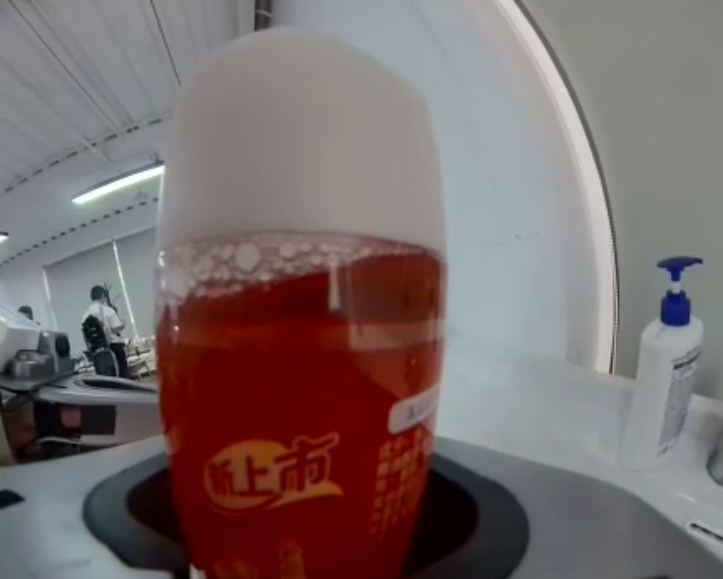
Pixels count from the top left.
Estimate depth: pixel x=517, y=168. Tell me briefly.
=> Around 349 millimetres.
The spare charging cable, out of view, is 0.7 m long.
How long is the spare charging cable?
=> 0.7 m
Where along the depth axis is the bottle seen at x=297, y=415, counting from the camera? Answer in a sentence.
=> It's about 44 millimetres away.
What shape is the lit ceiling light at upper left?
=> long and straight, like a bar
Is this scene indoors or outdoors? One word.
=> Indoors
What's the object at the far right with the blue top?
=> a white pump bottle
